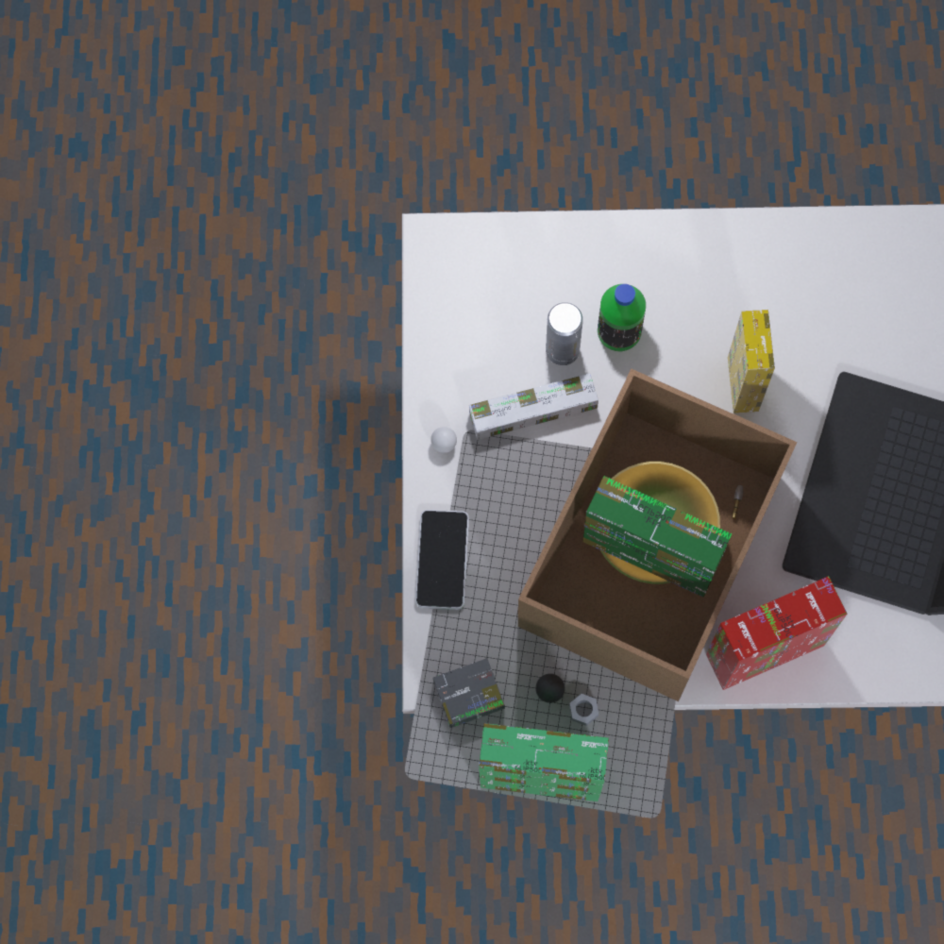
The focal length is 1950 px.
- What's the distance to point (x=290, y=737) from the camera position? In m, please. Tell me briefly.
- Its depth is about 3.55 metres.
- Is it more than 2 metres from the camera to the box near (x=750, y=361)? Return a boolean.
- True
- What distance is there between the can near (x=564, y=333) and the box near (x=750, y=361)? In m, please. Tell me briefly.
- Best guess: 0.28 metres.
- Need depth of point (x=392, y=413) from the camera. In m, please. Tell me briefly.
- Somewhere near 3.73 metres.
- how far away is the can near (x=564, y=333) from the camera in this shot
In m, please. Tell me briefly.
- About 2.88 metres from the camera.
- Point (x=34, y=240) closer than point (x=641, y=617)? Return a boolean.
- False
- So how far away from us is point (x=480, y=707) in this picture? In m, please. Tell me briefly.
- 2.82 metres or so.
